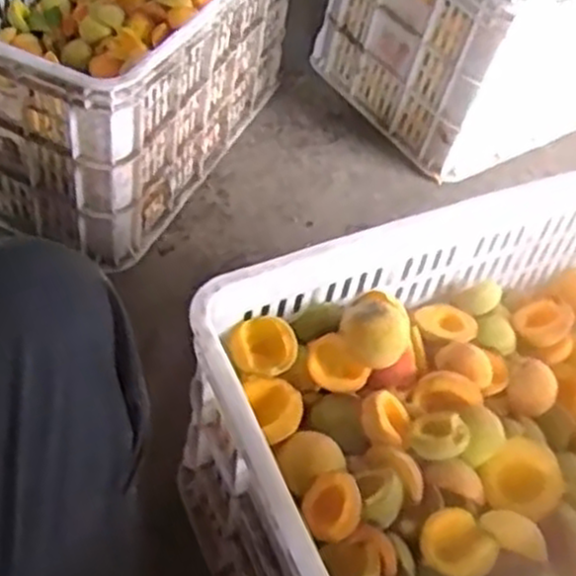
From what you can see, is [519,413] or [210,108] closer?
[519,413]

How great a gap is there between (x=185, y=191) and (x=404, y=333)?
1.462 feet

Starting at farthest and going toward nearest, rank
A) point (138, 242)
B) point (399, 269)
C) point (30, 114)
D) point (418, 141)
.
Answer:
point (418, 141) → point (138, 242) → point (30, 114) → point (399, 269)

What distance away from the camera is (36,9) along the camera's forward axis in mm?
1029

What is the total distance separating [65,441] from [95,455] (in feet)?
0.055

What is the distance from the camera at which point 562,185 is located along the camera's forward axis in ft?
2.306

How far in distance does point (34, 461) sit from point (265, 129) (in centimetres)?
82.5

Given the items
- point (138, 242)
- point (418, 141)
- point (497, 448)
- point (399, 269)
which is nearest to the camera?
point (497, 448)

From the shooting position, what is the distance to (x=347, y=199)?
3.884 ft

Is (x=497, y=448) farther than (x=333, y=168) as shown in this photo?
No

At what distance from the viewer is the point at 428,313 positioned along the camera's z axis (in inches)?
28.12

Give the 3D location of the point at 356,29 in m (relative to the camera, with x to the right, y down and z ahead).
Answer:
(0.100, -0.383, 1.113)

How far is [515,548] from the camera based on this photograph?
0.561m

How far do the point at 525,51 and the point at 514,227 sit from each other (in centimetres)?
37.4

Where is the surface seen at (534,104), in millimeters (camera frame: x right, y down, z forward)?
(344, -260, 1088)

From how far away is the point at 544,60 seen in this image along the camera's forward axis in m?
1.024

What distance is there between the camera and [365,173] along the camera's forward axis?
1.161 metres

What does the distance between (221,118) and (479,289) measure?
0.449m

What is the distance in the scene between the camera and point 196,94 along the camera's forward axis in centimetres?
89.3

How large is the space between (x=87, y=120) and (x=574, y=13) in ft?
2.091

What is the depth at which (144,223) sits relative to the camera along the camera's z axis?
0.905 m

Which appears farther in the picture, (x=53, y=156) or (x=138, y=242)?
(x=138, y=242)

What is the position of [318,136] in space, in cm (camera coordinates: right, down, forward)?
(4.5, -22.8, 114.0)
